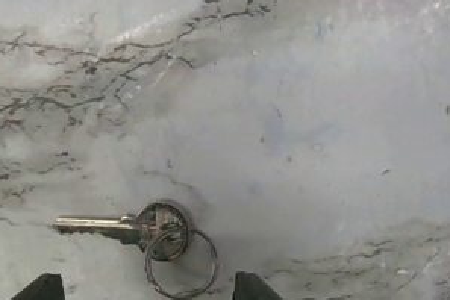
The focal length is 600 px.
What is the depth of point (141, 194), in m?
0.19
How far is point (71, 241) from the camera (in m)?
0.19
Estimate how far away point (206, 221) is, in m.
0.19
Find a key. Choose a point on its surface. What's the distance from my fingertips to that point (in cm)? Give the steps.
Where the fingertips would meet: pixel (147, 288), depth ≈ 14.9 cm
Key: pixel (129, 229), depth ≈ 19.0 cm
Forward = object depth - fingertip depth = 19.0 - 14.9 = 4.1 cm
Right of the fingertips ≈ -0.7 cm
Down from the fingertips ≈ -1.3 cm
Distance = √(forward² + right² + down²) = √(4.1² + (-0.7)² + (-1.3)²) = 4.4 cm
